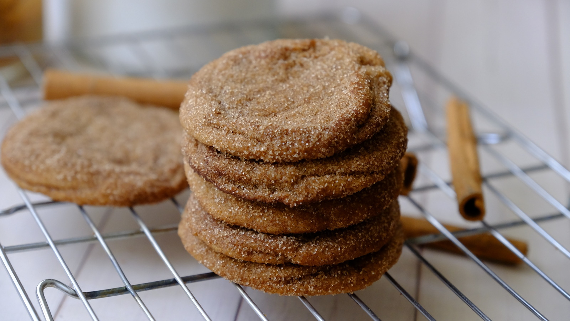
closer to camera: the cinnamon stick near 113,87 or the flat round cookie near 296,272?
The flat round cookie.
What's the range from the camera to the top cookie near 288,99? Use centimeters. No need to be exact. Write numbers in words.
Twenty-eight centimetres.
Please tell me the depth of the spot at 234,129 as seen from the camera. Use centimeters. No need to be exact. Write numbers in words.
Twenty-six centimetres.
